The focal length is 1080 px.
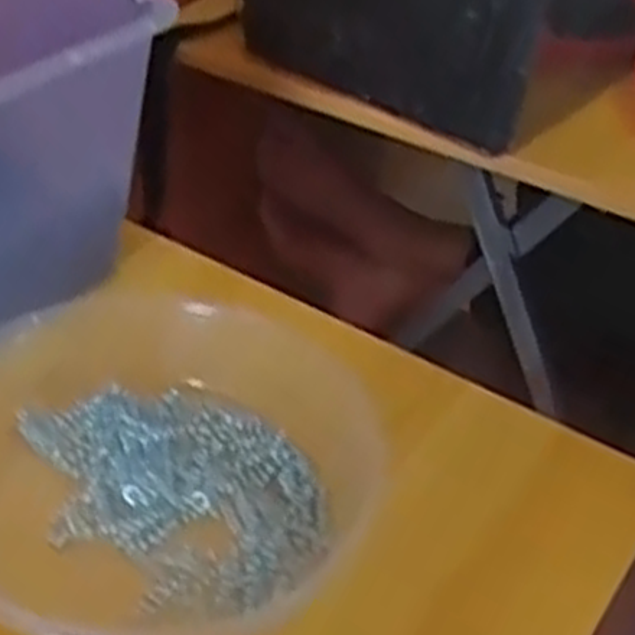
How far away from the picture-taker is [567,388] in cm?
129.9

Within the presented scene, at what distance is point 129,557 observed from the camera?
426 millimetres

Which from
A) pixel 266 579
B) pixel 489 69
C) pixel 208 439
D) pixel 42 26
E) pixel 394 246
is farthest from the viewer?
pixel 394 246

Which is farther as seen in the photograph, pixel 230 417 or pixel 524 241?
pixel 524 241

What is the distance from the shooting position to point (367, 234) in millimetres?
1188

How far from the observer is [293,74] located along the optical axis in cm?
90.4

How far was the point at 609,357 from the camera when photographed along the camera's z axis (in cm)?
123.4

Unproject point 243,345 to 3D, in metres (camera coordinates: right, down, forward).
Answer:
(-0.034, 0.013, 0.489)

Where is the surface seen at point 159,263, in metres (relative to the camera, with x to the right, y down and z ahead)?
(-0.087, -0.030, 0.596)

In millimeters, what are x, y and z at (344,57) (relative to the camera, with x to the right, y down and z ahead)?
(20, -202, 861)

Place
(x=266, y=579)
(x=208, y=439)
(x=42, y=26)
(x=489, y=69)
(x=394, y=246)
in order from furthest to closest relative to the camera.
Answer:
(x=394, y=246) → (x=489, y=69) → (x=42, y=26) → (x=208, y=439) → (x=266, y=579)

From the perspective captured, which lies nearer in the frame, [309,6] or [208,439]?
[208,439]

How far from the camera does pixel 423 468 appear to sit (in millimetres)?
539

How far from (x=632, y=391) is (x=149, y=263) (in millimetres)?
828

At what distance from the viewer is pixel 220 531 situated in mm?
437

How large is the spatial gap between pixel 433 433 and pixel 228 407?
4.34 inches

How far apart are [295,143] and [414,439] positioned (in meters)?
0.662

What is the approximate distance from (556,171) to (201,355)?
14.84 inches

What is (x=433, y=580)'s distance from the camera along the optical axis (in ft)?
1.750

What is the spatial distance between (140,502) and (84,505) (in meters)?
0.023

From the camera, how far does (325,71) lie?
0.887 metres

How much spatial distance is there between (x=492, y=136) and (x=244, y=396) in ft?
1.318

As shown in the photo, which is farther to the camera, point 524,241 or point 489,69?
point 524,241
